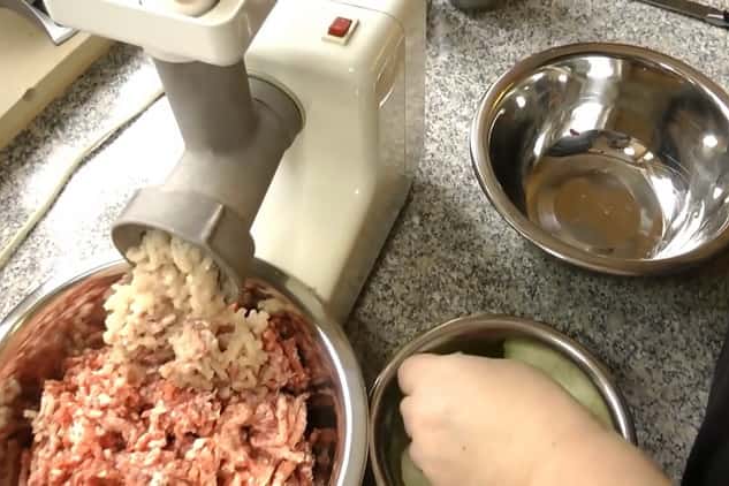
Width-wise, the grinder feed tube seen at [215, 165] comes in at 54 millimeters.
